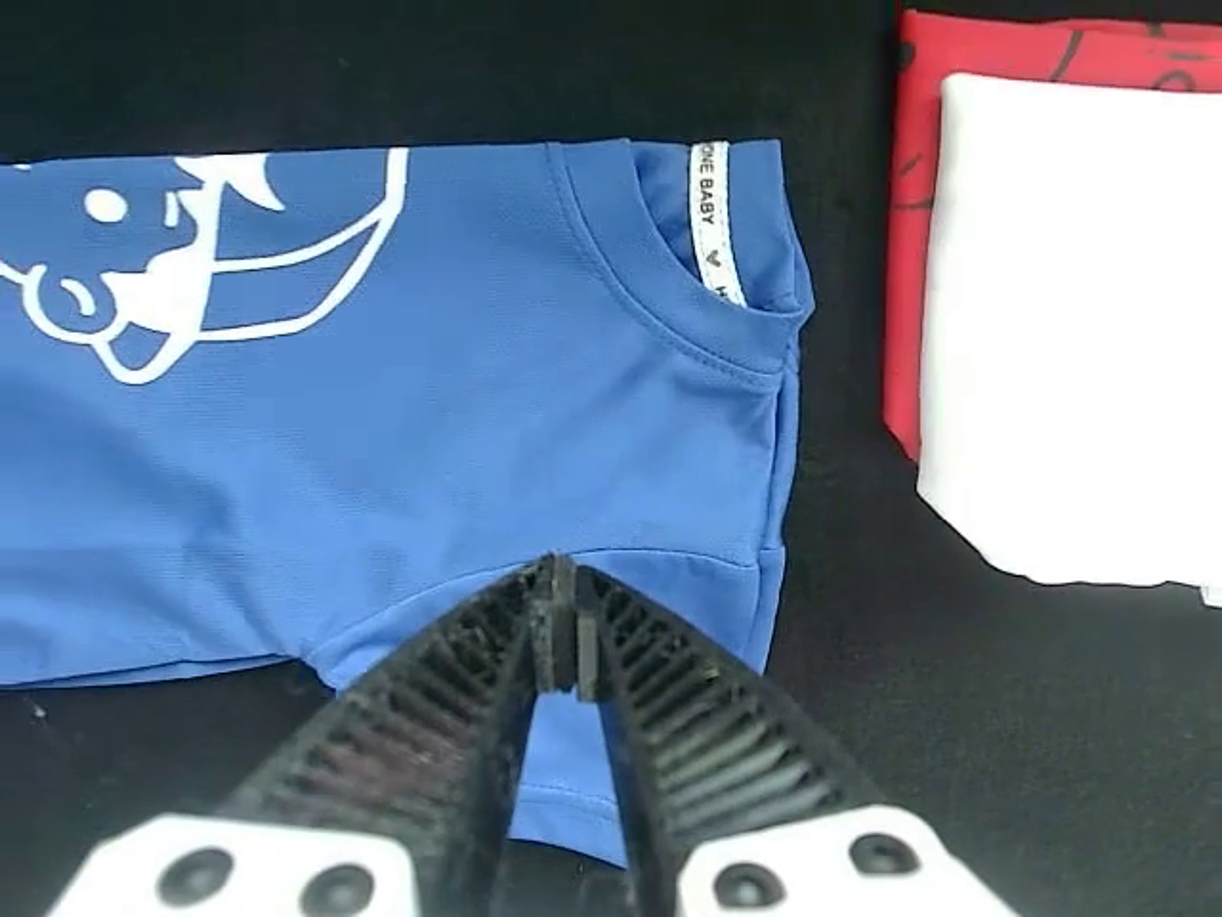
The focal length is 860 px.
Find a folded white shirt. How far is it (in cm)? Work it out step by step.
Location: (1070, 325)
Edge pixels: (1067, 581), (1082, 86)
Span in the image = sqrt((1082 - 1067)^2 + (581 - 86)^2) = 495 px
Actual span: about 14.5 cm
Distance from the camera = focal length * actual span / span in the image = 860 * 14.5 / 495 = 25.2 cm
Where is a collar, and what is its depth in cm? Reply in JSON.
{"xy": [743, 245], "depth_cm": 25.6}
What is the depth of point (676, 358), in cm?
26.4
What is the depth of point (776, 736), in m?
0.09
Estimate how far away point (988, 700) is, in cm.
29.0
